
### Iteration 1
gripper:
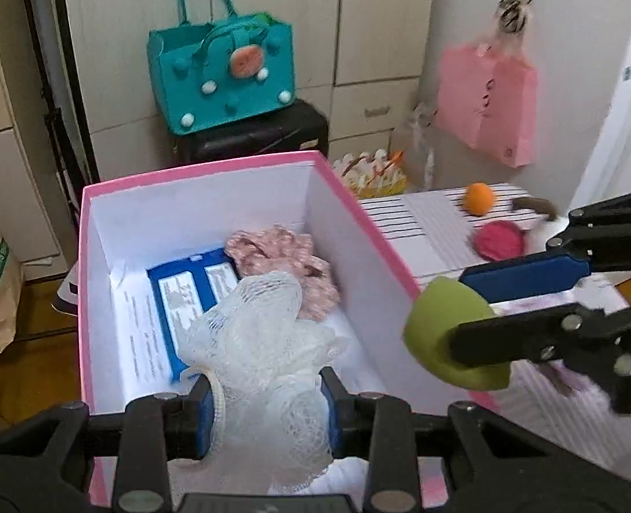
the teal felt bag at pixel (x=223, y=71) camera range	31.7 in
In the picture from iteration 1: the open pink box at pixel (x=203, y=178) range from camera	13.7 in
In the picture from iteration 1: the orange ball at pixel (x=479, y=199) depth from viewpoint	20.0 in

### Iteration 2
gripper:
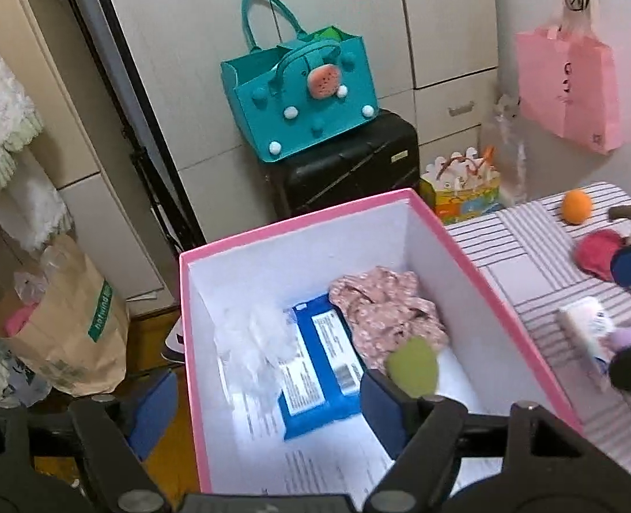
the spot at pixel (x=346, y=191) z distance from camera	37.2 in
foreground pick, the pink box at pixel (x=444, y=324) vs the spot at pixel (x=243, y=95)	the pink box at pixel (x=444, y=324)
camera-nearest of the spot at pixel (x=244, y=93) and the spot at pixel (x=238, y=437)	the spot at pixel (x=238, y=437)

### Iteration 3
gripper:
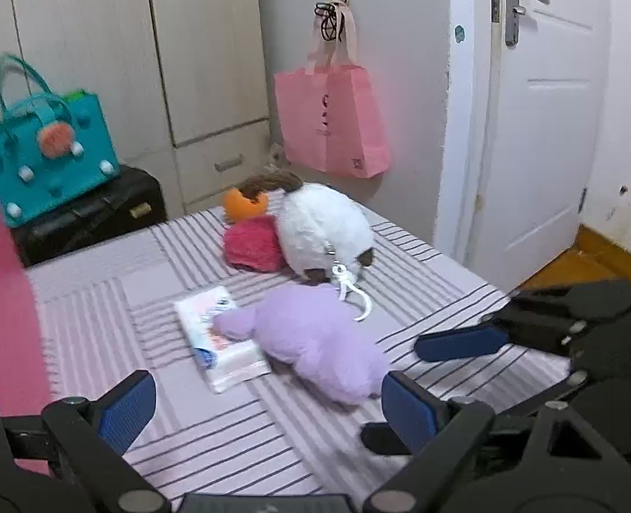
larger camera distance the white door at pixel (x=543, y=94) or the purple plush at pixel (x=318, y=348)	the white door

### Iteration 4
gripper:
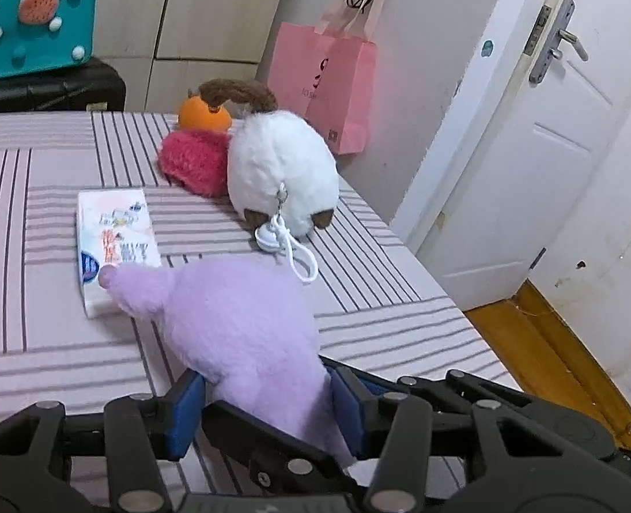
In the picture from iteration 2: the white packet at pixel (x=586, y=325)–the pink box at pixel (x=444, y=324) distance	5.5 in
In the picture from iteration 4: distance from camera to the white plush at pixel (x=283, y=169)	10.3 in
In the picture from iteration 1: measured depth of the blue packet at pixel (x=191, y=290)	14.3 in
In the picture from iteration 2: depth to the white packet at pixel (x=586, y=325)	13.1 in
